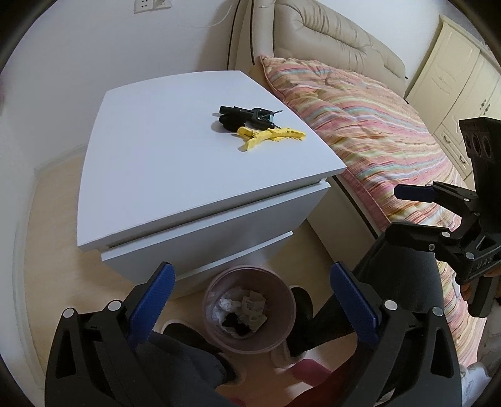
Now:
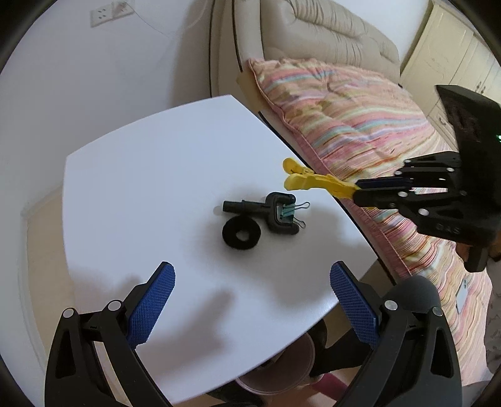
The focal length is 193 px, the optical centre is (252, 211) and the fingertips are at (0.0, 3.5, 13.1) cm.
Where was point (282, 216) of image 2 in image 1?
[262, 118]
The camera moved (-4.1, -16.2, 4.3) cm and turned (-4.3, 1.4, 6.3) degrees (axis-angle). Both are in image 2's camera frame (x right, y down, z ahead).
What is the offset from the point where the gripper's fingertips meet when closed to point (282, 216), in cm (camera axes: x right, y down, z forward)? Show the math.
In image 1: (262, 118)
Lens distortion: too large to triangulate
Depth ≈ 20.4 cm
Right of the camera = (x − centre x) × depth / focal length = (282 − 252) × 20.4 / 193 = 3.2 cm
Down from the camera = (y − centre y) × depth / focal length = (216 − 211) × 20.4 / 193 = 0.5 cm
From the fingertips = (right, down, depth) − fingertips = (3.2, 0.5, 20.4) − (0.0, 3.5, 13.1) = (3.2, -3.0, 7.3) cm
Between the fingers? no
